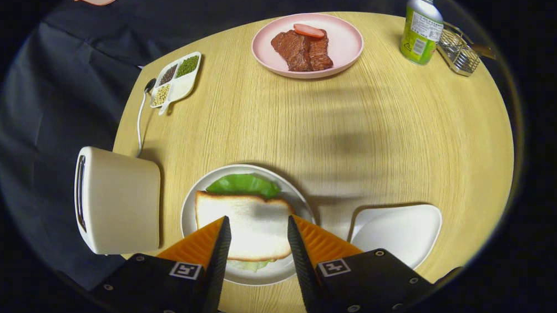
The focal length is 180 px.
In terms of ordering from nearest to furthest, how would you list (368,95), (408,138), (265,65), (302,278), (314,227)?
(302,278) < (314,227) < (408,138) < (368,95) < (265,65)

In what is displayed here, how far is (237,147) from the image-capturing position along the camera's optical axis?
27.5 centimetres

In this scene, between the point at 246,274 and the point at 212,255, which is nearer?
the point at 212,255

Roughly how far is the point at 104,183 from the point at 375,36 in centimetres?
58.1

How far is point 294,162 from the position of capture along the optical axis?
0.805 feet

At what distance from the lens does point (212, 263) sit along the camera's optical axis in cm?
7.8

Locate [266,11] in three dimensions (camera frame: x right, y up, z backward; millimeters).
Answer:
(-19, 499, -378)

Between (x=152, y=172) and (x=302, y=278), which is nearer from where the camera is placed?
(x=302, y=278)

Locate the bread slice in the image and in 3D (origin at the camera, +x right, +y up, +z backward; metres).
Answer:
[252,225], at (-0.030, -0.100, -0.211)

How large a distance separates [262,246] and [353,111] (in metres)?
0.241

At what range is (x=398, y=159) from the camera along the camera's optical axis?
0.204 metres

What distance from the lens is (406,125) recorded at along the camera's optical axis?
20.9 cm

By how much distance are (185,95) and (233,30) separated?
26.9cm

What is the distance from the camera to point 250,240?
0.206 m

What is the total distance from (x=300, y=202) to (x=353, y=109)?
16.3 cm

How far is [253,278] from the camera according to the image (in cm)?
20.2

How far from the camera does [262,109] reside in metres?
0.278

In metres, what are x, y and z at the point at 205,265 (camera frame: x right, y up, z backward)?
(-0.036, -0.067, -0.073)

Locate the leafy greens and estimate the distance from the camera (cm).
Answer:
(242, 184), 23.7 cm
